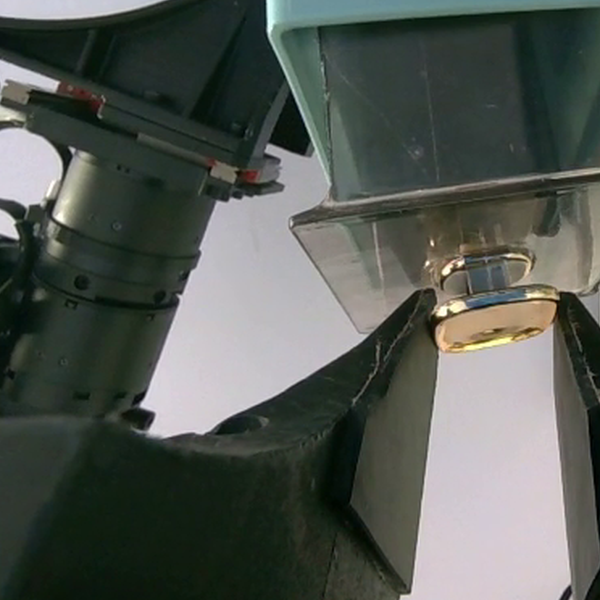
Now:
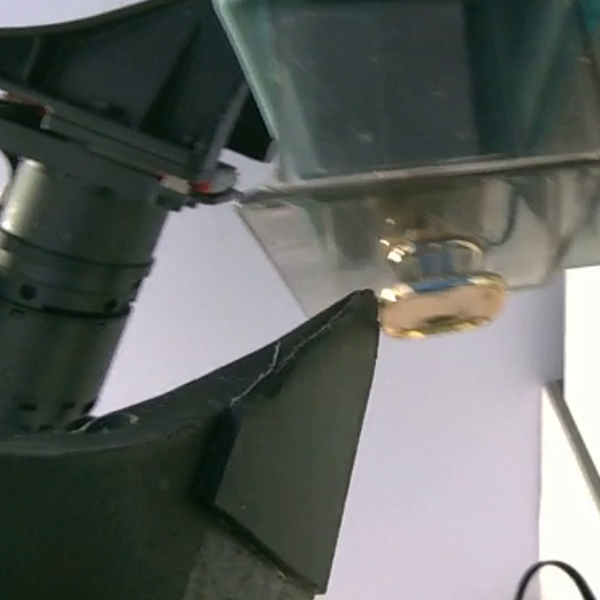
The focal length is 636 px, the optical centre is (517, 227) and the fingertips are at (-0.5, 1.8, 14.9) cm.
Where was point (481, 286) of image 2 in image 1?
[534, 299]
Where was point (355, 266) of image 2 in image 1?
[405, 282]
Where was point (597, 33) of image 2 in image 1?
out of view
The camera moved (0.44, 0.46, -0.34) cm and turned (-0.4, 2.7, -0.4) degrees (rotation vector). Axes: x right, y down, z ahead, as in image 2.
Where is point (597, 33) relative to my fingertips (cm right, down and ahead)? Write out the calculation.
In image 1: out of view, so can't triangulate
Depth by eye ≈ 13.2 cm
Right of the camera = (x - centre x) × depth / focal length = (597 - 517) × 13.2 / 636 = 1.7 cm
Down from the camera = (y - centre y) × depth / focal length = (33 - 227) × 13.2 / 636 = -4.0 cm
Offset = (right, down, depth) - fingertips = (1.7, -4.0, 13.2) - (-0.5, 1.8, 14.9) = (2.2, -5.8, -1.7) cm
Would the fingertips close on that exact spot? no
